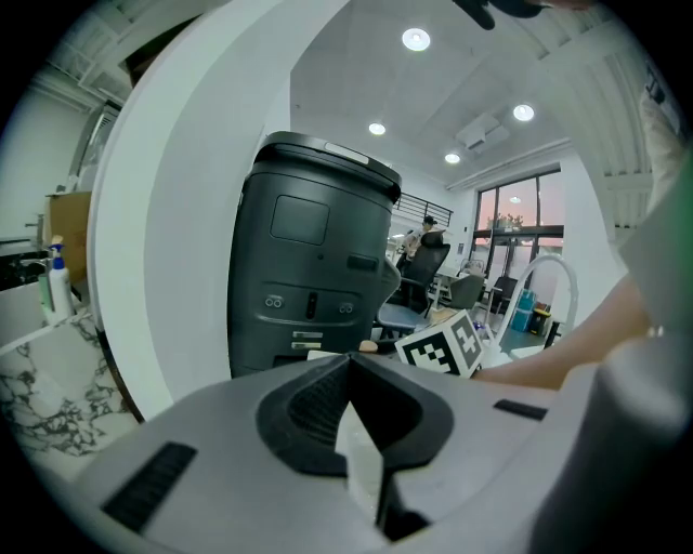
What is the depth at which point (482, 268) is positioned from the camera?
181.13 inches

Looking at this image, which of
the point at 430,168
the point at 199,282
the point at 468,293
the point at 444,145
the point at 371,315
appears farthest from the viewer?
the point at 430,168

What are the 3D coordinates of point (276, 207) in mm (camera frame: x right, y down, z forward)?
(-196, -191, 413)

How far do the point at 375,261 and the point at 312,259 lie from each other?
0.216m

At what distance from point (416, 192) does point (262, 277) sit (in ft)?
20.451

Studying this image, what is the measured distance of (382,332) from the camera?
0.822m

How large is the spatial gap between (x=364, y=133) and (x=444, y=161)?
2.749 metres

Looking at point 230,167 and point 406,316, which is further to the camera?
point 406,316

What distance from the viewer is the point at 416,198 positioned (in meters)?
5.281

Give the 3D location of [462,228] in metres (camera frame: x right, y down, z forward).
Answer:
(4.348, -1.778, 5.294)

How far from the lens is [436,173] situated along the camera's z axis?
189.50 inches

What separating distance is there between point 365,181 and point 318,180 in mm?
151

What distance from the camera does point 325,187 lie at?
17.40 inches

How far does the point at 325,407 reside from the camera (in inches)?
2.82

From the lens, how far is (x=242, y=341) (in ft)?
1.455

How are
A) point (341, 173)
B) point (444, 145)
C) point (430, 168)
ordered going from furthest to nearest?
point (430, 168) > point (444, 145) > point (341, 173)

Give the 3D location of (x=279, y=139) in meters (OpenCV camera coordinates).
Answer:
(-0.173, -0.352, 0.329)

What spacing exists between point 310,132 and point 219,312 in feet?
18.575

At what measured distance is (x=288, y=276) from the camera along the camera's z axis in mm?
454

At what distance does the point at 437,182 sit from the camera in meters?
5.187

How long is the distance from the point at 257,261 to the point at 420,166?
6.226 m

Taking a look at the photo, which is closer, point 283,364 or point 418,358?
point 418,358

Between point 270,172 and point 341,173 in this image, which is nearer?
point 270,172
